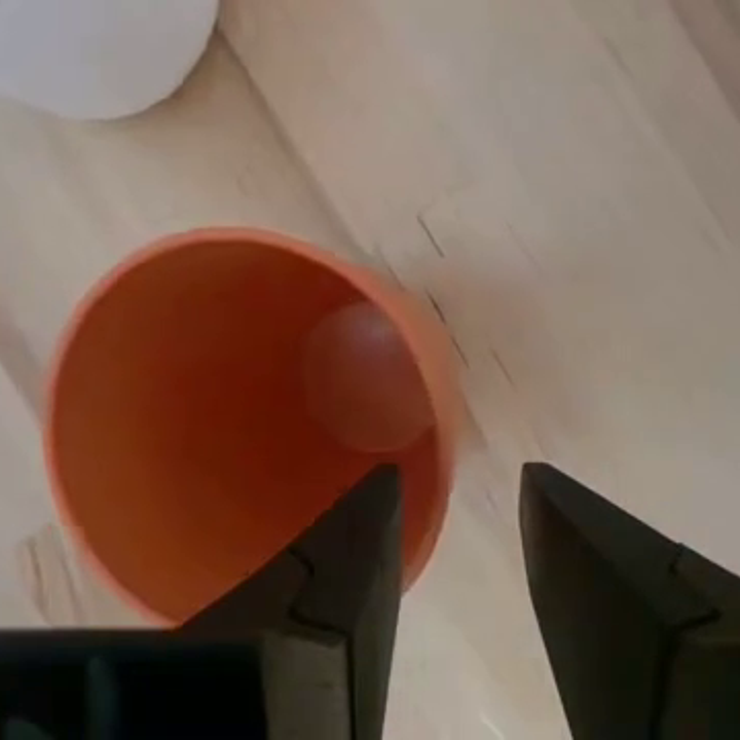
Find the left/right offset of the cup seen at (204, 432) relative to the tips of the gripper. (Unit: centimetres) Answer: 6.1 cm to the left.
How far must I push the gripper forward so the fingertips line up with the cup seen at (204, 432) in centimetres? Answer: 5.4 cm.
